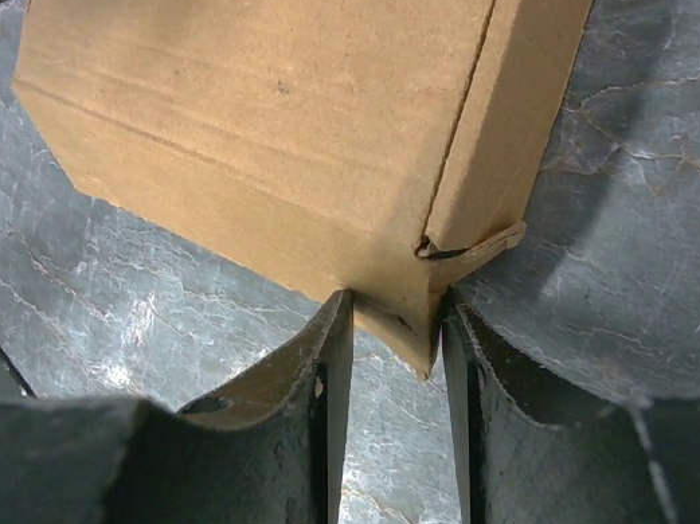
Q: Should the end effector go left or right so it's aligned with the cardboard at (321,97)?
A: Left.
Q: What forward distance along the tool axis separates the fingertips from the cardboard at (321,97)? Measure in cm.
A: Approx. 2.4 cm.
